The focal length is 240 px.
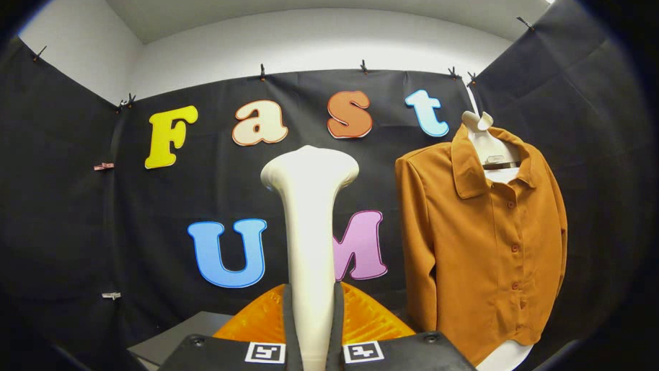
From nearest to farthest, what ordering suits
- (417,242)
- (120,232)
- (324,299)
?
(324,299) → (417,242) → (120,232)

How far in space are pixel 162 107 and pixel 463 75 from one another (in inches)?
71.06

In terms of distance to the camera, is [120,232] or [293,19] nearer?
[120,232]

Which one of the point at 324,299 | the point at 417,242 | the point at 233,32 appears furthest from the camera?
the point at 233,32

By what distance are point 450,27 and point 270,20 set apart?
1.534m

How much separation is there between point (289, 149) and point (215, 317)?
2.462 ft

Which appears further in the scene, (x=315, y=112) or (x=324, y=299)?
(x=315, y=112)

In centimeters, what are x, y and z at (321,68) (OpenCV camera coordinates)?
(-3.5, -71.4, 111.3)

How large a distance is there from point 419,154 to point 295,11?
5.636 feet

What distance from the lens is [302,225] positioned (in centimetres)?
14.9

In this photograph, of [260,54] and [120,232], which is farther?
[260,54]

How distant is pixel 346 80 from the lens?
1.068m

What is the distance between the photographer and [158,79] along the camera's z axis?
40.68 inches

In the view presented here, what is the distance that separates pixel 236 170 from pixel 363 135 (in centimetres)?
56.2

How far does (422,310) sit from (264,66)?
4.430 feet

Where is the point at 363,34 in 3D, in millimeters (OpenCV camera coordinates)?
(247, -1142, 1248)

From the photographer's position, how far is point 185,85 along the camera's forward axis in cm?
102.1

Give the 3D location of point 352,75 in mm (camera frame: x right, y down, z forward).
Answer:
(128, -642, 1083)

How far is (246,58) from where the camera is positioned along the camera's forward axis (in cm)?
110.6

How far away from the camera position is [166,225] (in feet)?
2.616

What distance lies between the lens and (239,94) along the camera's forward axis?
98.0 cm

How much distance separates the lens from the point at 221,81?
987mm

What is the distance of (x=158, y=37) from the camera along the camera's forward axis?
114.4cm
